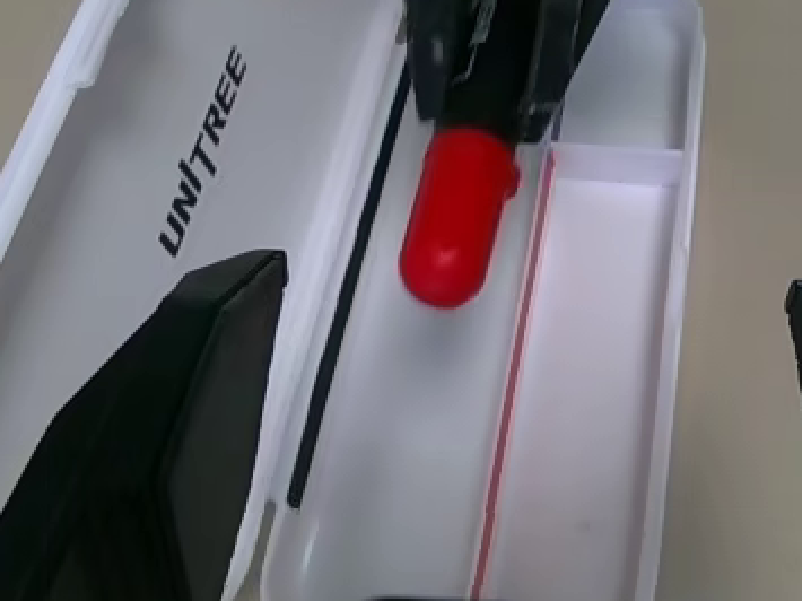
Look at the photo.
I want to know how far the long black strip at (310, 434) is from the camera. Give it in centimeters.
22.5
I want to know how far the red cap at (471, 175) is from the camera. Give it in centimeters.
18.9
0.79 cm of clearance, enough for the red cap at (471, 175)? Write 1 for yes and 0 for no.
0
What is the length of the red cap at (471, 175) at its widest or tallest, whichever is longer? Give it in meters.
0.039
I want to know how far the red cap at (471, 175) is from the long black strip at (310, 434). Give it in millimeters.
82
